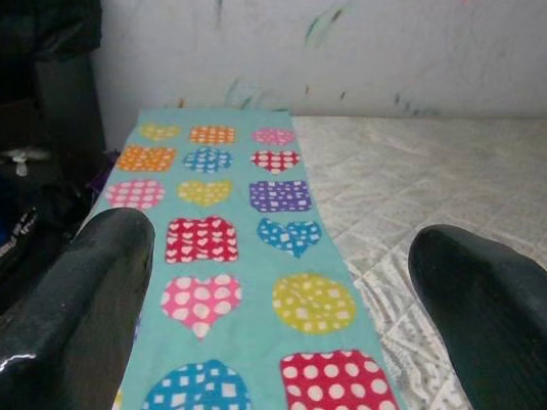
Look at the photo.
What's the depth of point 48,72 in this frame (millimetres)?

969 millimetres.

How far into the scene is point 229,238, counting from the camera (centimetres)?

78 centimetres.

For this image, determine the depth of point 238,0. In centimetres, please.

125 centimetres.

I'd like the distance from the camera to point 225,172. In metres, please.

1.01 metres.

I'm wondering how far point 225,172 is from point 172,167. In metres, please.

0.13 metres.

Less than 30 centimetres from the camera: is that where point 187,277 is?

No.

